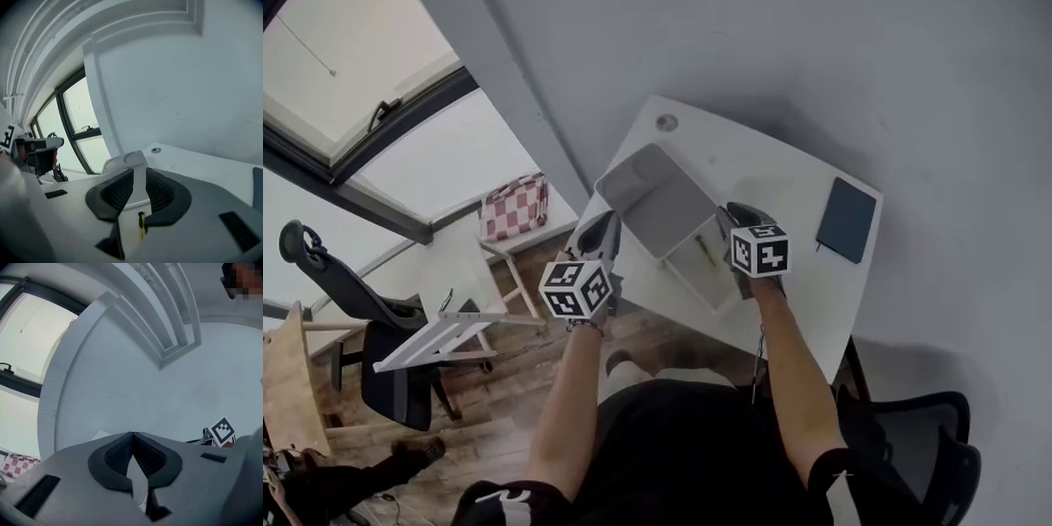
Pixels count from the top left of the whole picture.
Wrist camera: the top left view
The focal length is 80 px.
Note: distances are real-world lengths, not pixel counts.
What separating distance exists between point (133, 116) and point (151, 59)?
453mm

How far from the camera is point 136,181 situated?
22.6cm

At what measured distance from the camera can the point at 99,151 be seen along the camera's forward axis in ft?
3.906

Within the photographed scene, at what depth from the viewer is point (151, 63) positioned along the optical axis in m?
0.429

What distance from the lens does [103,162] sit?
1.263m

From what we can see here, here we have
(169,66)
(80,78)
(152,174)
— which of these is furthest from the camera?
(80,78)

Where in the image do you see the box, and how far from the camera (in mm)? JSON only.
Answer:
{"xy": [125, 160], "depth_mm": 345}

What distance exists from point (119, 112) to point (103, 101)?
15.4 centimetres

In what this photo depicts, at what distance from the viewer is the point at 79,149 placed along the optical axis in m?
1.280

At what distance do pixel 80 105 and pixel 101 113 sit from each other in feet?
2.235

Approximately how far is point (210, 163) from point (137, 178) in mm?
329

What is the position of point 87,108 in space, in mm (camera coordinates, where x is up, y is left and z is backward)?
(315, 608, -989)

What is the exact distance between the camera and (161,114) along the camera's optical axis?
53.4cm

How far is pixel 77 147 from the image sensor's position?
1248mm

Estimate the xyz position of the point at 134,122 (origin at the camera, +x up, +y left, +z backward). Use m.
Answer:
(0.071, -0.022, -0.608)

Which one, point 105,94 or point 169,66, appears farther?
point 105,94

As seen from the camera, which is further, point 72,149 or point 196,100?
point 72,149

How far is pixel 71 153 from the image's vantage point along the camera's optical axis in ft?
4.690
